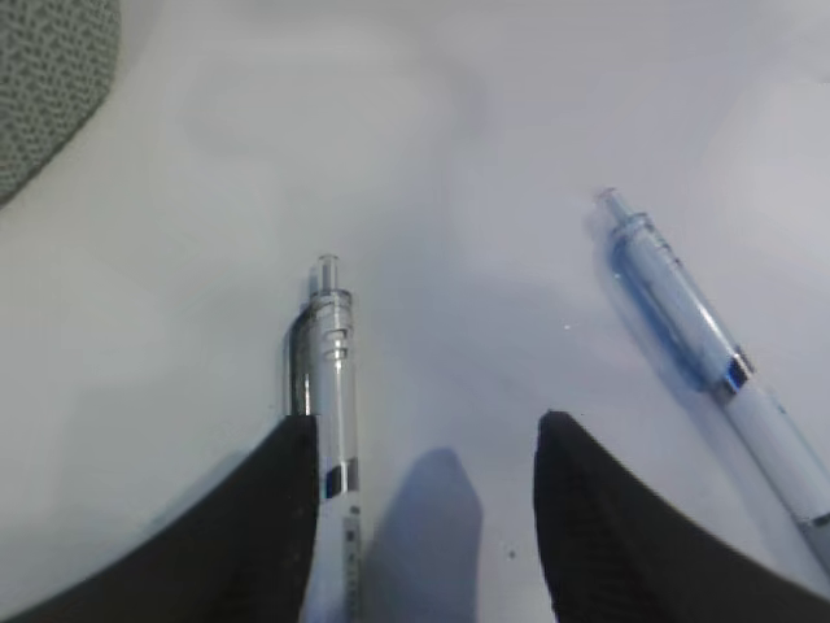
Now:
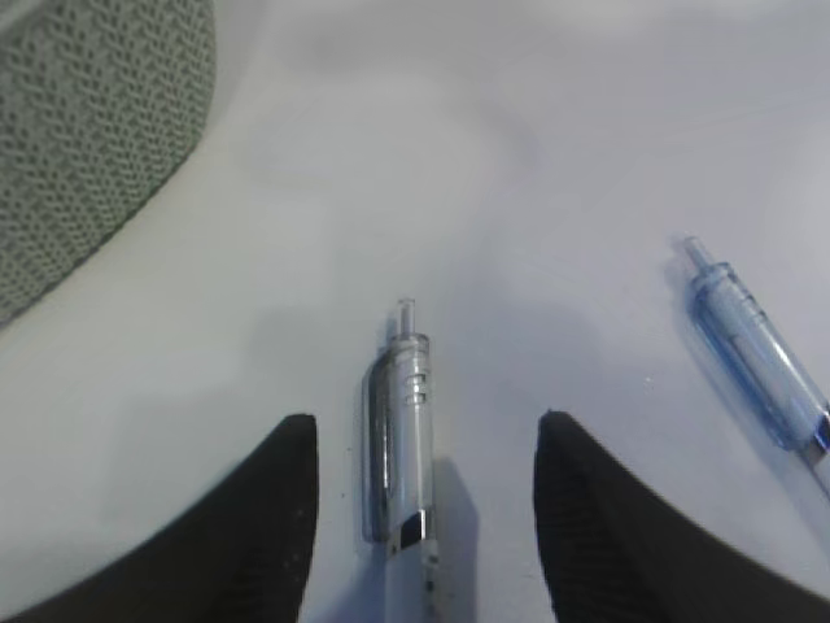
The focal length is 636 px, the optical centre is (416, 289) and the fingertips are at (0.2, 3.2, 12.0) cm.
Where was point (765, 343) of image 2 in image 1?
[680, 289]
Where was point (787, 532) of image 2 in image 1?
[700, 469]
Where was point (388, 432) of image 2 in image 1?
[309, 388]
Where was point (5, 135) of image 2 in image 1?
out of view
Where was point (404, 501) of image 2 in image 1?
[326, 454]
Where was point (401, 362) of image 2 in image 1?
[321, 318]
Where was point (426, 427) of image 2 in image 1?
[347, 382]
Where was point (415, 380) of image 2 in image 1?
[336, 335]
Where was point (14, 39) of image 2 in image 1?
out of view
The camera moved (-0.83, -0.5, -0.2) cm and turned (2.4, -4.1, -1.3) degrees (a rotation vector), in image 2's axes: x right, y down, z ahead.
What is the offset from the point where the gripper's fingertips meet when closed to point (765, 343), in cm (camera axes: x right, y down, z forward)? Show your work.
In image 1: (680, 289)
Lens distortion: small
Without the rotation = (680, 289) rotated by (-2.4, 4.1, 1.3) degrees = (735, 323)
Disparity in x = 735 - 765 = -30 px
Pixels from centre = 735 - 416 = 319 px
Depth = (focal length · move right - pixels from centre · move ahead) / disparity = (636 · (-0.83) - 319 · (-0.2)) / (-30) = (-527.88 - (-63.8)) / (-30) = -464.08 / (-30) = 15.5 cm
Right of the camera = (x - centre x) · depth / focal length = (765 - 416) · 15.5 / 636 = 8.5 cm
Down from the camera = (y - centre y) · depth / focal length = (343 - 289) · 15.5 / 636 = 1.3 cm
Offset = (right, down, depth) - fingertips = (8.5, 1.3, 15.5) - (0.2, 3.2, 12.0) = (8.3, -1.9, 3.5) cm
Is that point where the fingertips would close? no
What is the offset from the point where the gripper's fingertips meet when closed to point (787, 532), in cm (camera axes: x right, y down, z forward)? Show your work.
In image 1: (700, 469)
Lens distortion: small
Without the rotation = (700, 469) rotated by (-2.4, 4.1, 1.3) degrees = (756, 512)
Disparity in x = 756 - 787 = -31 px
Pixels from centre = 756 - 416 = 340 px
Depth = (focal length · move right - pixels from centre · move ahead) / disparity = (636 · (-0.83) - 340 · (-0.2)) / (-31) = (-527.88 - (-68)) / (-31) = -459.88 / (-31) = 14.8 cm
Right of the camera = (x - centre x) · depth / focal length = (787 - 416) · 14.8 / 636 = 8.6 cm
Down from the camera = (y - centre y) · depth / focal length = (532 - 289) · 14.8 / 636 = 5.7 cm
Offset = (right, down, depth) - fingertips = (8.6, 5.7, 14.8) - (0.2, 3.2, 12.0) = (8.4, 2.5, 2.8) cm
Is that point where the fingertips would close? no
